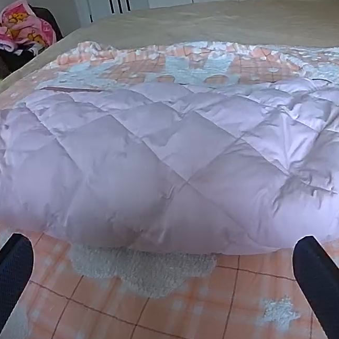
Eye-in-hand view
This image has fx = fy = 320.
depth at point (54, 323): 25 cm
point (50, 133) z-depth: 36 cm
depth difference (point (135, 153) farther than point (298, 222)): 7 cm
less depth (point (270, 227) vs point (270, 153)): point (270, 227)
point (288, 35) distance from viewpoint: 96 cm
